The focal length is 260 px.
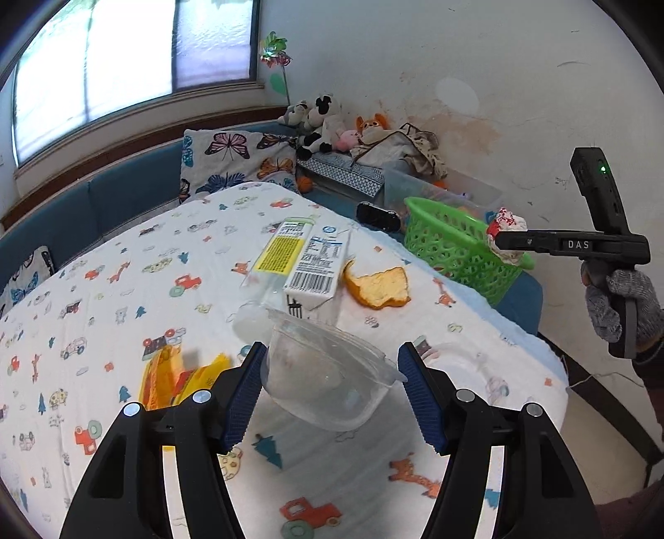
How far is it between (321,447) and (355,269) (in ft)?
0.697

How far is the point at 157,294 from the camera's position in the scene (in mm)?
267

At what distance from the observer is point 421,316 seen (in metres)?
0.265

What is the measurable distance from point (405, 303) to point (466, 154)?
3.049ft

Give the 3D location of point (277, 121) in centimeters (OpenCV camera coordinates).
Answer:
(-30.4, -90.9, 121.8)

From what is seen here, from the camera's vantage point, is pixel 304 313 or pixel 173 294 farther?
pixel 173 294

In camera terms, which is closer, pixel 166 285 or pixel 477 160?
pixel 166 285

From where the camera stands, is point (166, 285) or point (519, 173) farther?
point (519, 173)

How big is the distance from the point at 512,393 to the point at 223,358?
10.85 inches

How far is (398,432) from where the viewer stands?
17.1 centimetres

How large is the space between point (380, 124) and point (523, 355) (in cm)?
119.5

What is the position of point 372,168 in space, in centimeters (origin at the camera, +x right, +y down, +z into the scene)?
(17.9, -48.9, 101.4)

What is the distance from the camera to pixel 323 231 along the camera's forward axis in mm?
264

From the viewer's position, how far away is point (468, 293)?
0.291 m

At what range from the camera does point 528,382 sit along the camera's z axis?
0.195m

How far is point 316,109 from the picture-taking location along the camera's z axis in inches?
44.15

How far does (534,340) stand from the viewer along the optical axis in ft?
0.769
